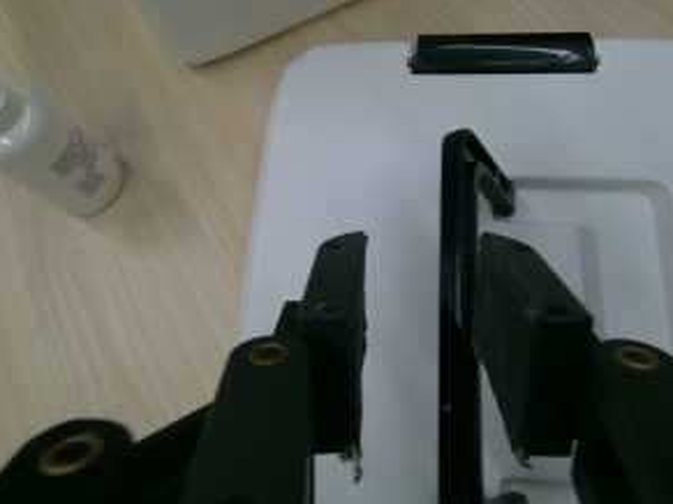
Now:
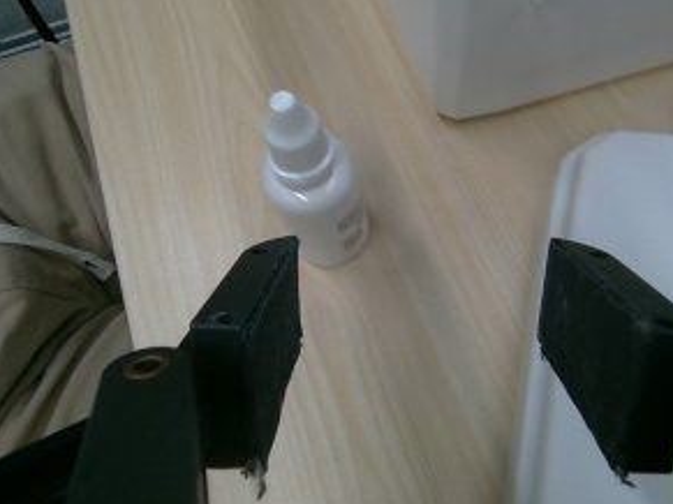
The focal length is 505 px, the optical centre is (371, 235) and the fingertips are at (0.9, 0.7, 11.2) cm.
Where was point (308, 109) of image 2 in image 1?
out of view
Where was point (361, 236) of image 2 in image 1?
[106, 181]
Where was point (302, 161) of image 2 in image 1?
out of view
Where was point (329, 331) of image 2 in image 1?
[89, 273]
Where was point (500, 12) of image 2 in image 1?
out of view
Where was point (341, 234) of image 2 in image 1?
[65, 178]
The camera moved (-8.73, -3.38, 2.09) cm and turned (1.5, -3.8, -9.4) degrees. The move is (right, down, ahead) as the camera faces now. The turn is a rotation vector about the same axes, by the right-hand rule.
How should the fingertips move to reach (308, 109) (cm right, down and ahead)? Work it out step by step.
Same point in image 1: out of view, so can't triangulate
Depth by eye ≈ 13.5 cm
Right of the camera = (x − centre x) × depth ÷ focal length = (308 − 371) × 13.5 ÷ 505 = -1.7 cm
Down from the camera = (y − centre y) × depth ÷ focal length = (109 − 235) × 13.5 ÷ 505 = -3.4 cm
From the fingertips = (right, down, depth) − fingertips = (-1.7, -3.4, 13.5) − (0.9, 0.7, 11.2) = (-2.6, -4.1, 2.3) cm
If I closed now, would that point be between the fingertips? no
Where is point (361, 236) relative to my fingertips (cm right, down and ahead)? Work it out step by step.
Same point in image 1: (106, 181)
Lens distortion: small
Without the rotation = (106, 181) rotated by (-1.5, 3.8, 9.4) degrees = (159, 157)
Shift in x = 159 − 361 = -202 px
Pixels from centre = 159 − 371 = -212 px
Depth = (focal length × move right − pixels from centre × move ahead) ÷ shift = (505 × (-8.73) − (-212) × 2.09) ÷ (-202) = (-4408.65 − (-443.08)) ÷ (-202) = -3965.57 ÷ (-202) = 19.6 cm
Right of the camera = (x − centre x) × depth ÷ focal length = (361 − 371) × 19.6 ÷ 505 = -0.4 cm
Down from the camera = (y − centre y) × depth ÷ focal length = (236 − 235) × 19.6 ÷ 505 = 0.0 cm
From the fingertips = (right, down, depth) − fingertips = (-0.4, 0.0, 19.6) − (0.9, 0.7, 11.2) = (-1.3, -0.7, 8.4) cm
If I closed now, would that point be between the fingertips? no
